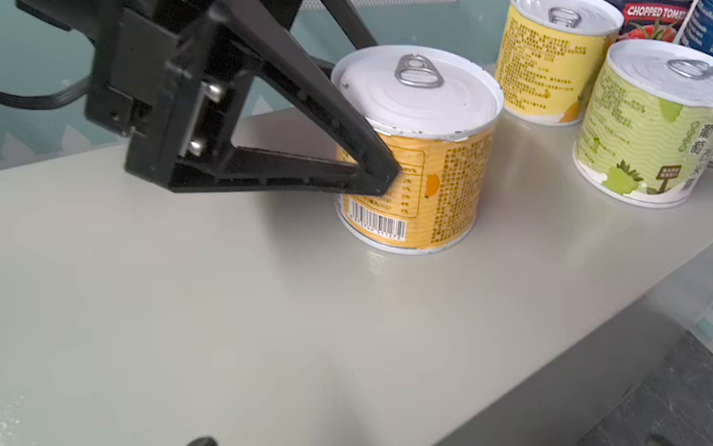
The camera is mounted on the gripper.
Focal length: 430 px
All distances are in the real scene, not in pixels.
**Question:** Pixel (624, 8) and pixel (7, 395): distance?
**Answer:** Approximately 36.4 centimeters

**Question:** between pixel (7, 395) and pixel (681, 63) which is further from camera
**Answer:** Pixel (681, 63)

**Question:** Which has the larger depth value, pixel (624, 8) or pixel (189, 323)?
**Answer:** Pixel (624, 8)

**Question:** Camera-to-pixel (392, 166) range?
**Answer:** Approximately 17.0 centimeters

